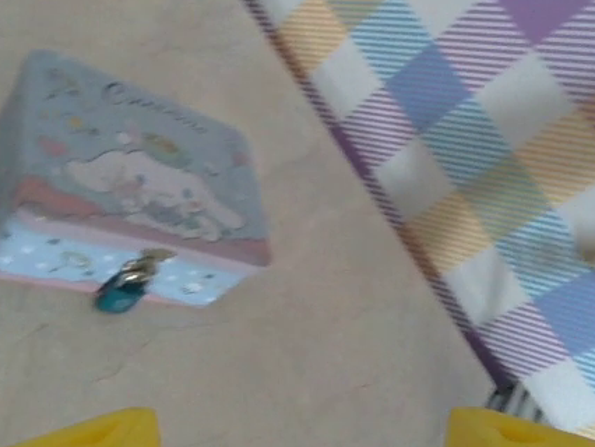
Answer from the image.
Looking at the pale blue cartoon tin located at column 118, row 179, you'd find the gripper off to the right in this shot.
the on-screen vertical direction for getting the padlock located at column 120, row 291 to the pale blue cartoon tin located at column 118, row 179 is up
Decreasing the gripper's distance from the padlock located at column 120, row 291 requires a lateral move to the left.
